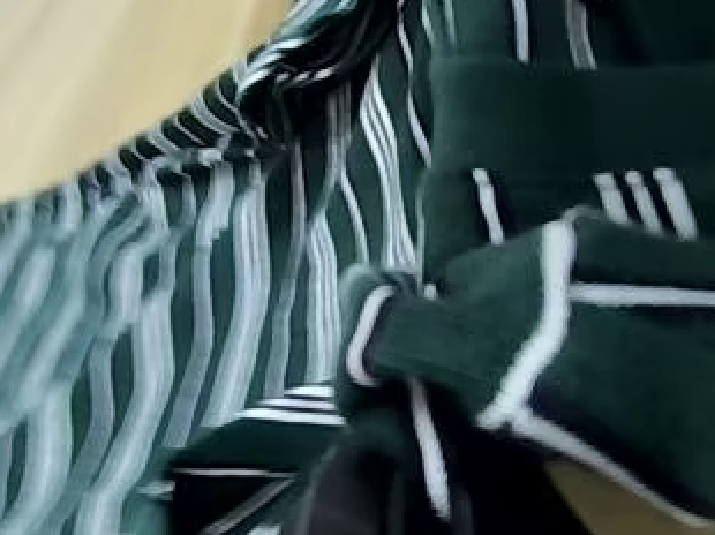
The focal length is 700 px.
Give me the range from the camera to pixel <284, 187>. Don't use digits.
thirty centimetres

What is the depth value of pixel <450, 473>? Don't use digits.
seven centimetres

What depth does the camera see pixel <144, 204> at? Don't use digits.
thirty-four centimetres

